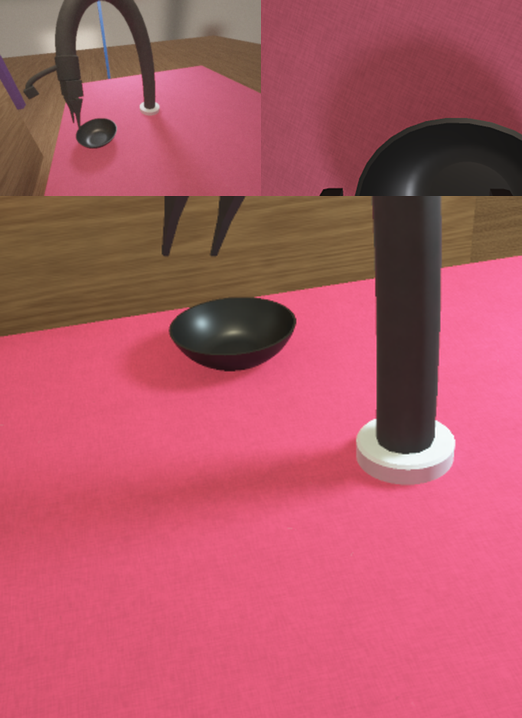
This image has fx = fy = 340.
Input: how about the spot at (491, 86), is it farther than 39 centimeters from the camera
Output: No.
Input: how about the spot at (448, 75), is it farther than 10 centimeters from the camera
Output: Yes.
Input: how about the spot at (312, 87), is it farther than 60 centimeters from the camera
Output: No.
